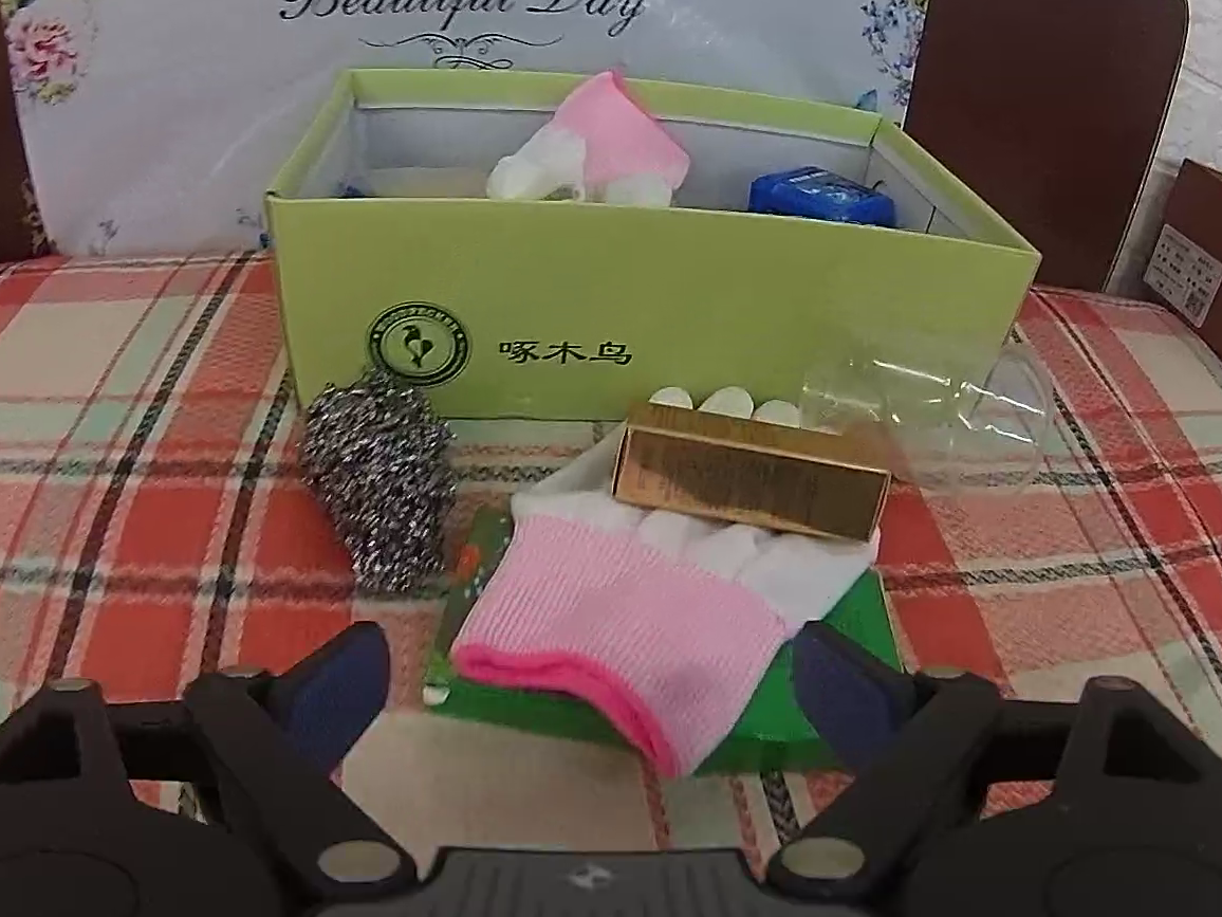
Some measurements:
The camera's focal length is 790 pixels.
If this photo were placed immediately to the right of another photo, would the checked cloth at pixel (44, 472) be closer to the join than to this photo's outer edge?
yes
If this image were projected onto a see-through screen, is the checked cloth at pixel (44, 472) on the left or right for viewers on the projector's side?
left
